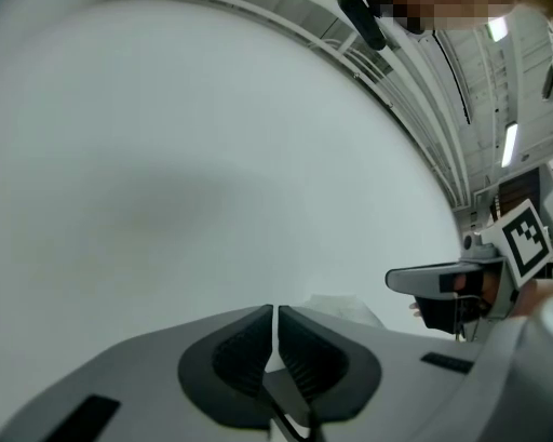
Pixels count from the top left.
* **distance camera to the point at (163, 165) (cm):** 16.0
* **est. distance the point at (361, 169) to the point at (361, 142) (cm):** 15.7
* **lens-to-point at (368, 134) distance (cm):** 56.3
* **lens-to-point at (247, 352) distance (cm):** 6.9
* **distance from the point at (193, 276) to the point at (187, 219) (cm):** 5.9
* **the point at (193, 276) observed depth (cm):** 14.6
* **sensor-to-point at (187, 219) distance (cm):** 15.8
